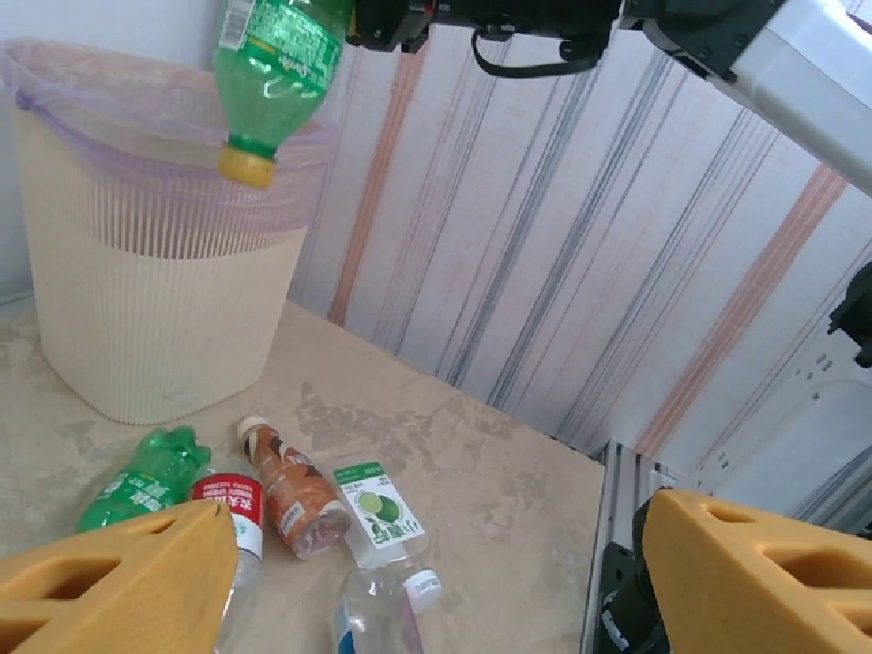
Question: If the two vertical halves of the frame changed places, would the green bottle seen at <279, 47> be found to the right of the centre line?
A) no
B) yes
Answer: B) yes

Question: If this photo were printed across a two-page spread, which page would the green bottle seen at <279, 47> be on, left or right?
A) left
B) right
Answer: A) left

